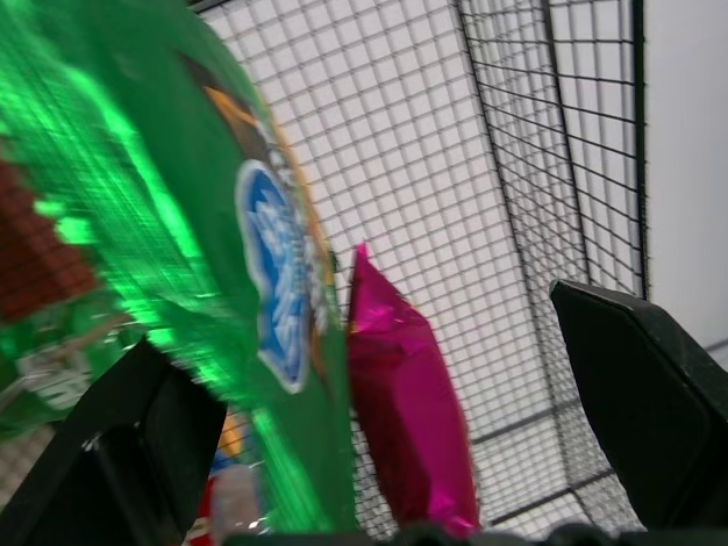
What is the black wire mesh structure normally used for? Holding or storing items
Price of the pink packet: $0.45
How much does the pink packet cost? $0.45
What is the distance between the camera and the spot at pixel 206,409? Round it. 0.08 m
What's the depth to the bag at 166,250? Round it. 0.07 m
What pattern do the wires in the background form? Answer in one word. Grid
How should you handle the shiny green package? Grip it gently so the thin, crinkly packaging doesn't tear or get crushed.
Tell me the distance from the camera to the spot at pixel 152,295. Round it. 0.06 m
